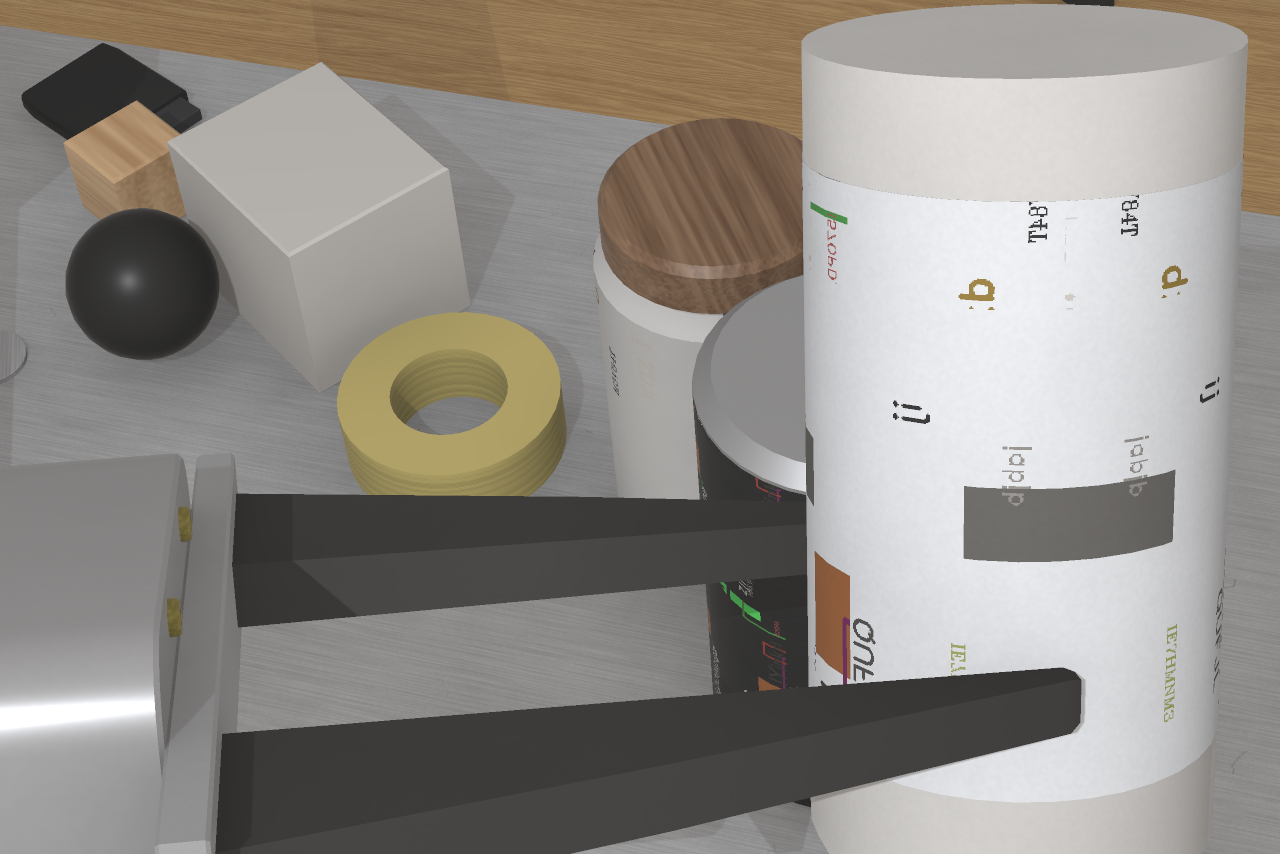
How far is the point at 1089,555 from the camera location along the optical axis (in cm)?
30.9

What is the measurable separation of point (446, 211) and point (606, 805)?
402 millimetres

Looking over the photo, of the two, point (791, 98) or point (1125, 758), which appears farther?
point (791, 98)

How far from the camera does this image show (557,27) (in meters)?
1.976

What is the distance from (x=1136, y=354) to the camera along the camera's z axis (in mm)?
302

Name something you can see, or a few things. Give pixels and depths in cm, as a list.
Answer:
- ball [142,284]: 66.5 cm

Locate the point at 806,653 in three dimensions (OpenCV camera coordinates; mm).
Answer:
(36, 49, 529)

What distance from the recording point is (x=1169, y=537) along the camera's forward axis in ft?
1.028

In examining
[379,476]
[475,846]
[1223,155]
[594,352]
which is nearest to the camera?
[475,846]

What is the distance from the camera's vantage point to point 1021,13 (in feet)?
1.101

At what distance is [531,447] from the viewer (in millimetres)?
640

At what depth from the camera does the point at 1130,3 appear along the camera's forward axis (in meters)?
1.950

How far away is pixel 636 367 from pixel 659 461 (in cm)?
3.1

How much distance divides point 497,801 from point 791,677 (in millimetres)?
260

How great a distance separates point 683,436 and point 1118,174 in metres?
0.294

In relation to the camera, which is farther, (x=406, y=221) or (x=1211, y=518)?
(x=406, y=221)

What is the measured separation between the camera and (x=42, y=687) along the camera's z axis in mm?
284

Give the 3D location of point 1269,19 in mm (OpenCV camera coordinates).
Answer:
(500, -323, 1925)
